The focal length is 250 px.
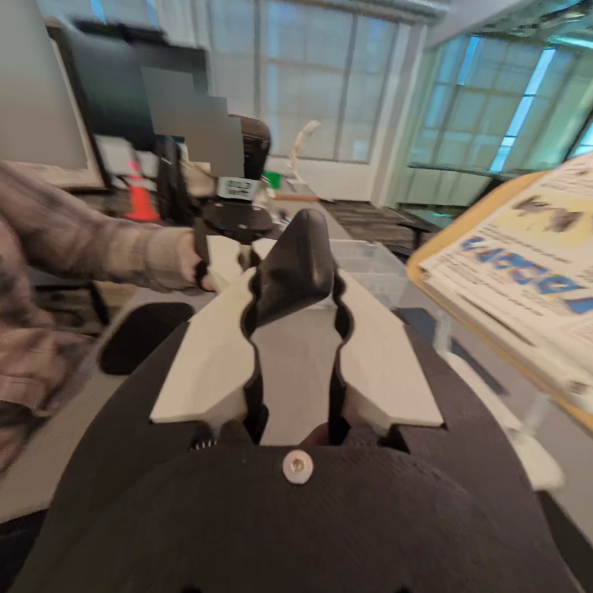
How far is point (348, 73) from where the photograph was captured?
423.7 cm

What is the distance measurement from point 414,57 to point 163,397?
580.4cm

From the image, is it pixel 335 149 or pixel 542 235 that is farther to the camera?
pixel 335 149

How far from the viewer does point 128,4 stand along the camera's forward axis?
3412mm

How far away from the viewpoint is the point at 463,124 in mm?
4743

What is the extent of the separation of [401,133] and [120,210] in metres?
4.853

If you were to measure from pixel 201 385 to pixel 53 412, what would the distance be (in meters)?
0.409

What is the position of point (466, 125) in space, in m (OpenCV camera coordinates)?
(3.258, -3.270, 4.759)

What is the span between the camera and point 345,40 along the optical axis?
13.147 ft

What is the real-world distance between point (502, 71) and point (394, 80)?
1945 millimetres

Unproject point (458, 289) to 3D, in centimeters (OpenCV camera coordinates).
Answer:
(21.0, -0.9, 32.3)

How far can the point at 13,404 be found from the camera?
0.276 meters

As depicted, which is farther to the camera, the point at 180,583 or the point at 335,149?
the point at 335,149

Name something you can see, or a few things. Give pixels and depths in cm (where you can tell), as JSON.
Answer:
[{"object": "hub", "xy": [298, 266], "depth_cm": 11.6}, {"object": "clear plastic bin", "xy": [369, 266]}]

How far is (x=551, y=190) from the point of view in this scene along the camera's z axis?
1.069 feet

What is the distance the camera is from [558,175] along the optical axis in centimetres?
33.3

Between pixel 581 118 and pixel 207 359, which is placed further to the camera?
pixel 581 118

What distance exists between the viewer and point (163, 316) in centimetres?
48.6
